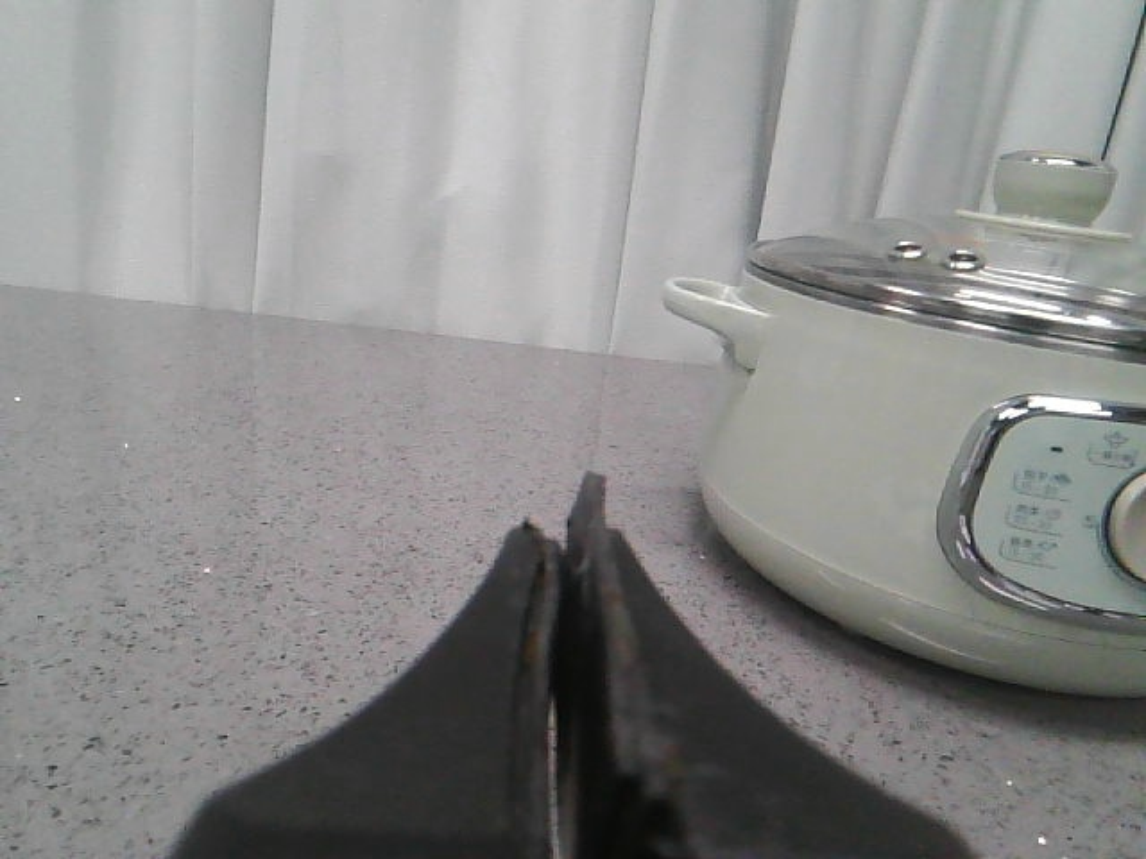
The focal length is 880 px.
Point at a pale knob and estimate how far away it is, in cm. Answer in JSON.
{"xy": [1055, 185], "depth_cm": 35.9}
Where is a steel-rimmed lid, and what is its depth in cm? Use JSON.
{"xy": [967, 276], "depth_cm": 30.8}
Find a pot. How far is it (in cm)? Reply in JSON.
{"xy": [896, 450], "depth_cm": 30.7}
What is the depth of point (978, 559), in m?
0.29
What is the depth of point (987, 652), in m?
0.30
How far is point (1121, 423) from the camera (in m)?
0.27
